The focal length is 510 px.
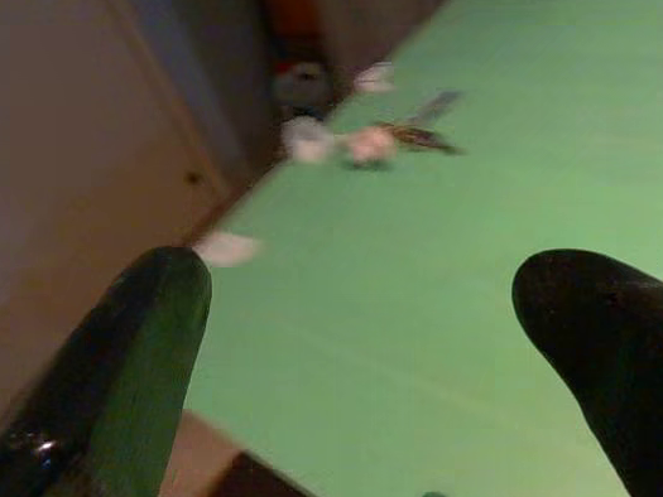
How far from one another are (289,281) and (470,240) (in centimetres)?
11.6

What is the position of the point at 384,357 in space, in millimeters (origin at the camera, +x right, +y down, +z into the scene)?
(27, 57, 269)

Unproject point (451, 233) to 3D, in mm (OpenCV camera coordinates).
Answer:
(75, -9, 320)

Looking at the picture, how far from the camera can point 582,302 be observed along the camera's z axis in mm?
83

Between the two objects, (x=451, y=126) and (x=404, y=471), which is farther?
(x=451, y=126)

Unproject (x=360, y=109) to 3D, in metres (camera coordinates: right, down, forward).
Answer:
(0.026, -0.127, 0.466)

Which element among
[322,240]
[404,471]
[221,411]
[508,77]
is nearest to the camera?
[404,471]

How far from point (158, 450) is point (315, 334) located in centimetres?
21.8

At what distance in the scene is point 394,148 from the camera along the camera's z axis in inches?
15.86

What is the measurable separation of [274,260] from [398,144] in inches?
5.52

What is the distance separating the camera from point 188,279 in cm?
9.0

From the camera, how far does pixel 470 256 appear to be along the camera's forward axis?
0.30m

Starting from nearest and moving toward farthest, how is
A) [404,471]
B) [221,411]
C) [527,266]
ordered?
1. [527,266]
2. [404,471]
3. [221,411]

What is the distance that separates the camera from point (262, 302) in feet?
1.06

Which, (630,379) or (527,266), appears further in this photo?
(527,266)

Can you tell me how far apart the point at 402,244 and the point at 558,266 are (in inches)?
9.23

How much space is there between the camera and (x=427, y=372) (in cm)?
25.5

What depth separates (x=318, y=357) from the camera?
281 millimetres

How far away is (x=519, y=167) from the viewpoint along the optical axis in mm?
349

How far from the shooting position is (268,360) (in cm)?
28.8

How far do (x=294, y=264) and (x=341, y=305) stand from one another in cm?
5.4

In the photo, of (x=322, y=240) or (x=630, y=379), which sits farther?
(x=322, y=240)
